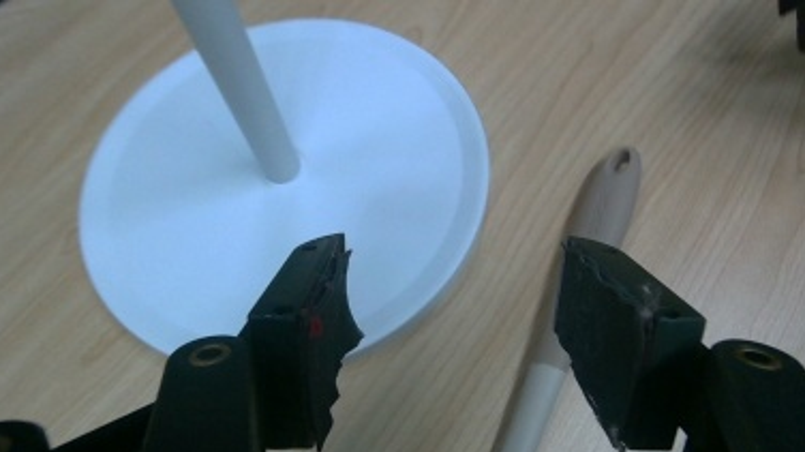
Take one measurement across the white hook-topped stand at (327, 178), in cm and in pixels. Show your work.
Actual span ≈ 20.5 cm
Opposite edges: (86, 178), (487, 178)
Span in the image = 487 − 86 = 401 px
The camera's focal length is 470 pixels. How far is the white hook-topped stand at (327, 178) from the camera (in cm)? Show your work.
Depth = focal length × actual span / span in the image = 470 × 20.5 / 401 = 24.0 cm
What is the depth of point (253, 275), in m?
0.214
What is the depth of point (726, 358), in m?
0.067
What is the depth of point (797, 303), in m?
0.205
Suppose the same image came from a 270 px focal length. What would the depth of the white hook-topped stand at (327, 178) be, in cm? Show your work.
Depth = focal length × actual span / span in the image = 270 × 20.5 / 401 = 13.8 cm
